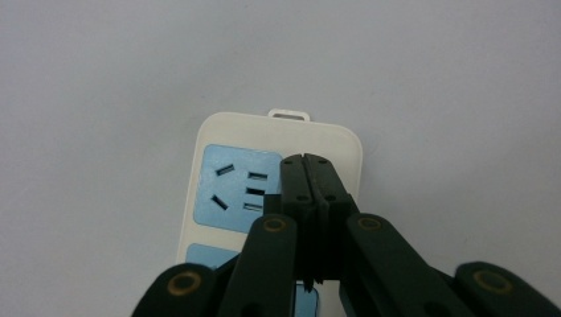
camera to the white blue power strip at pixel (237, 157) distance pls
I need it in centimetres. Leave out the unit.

12.0

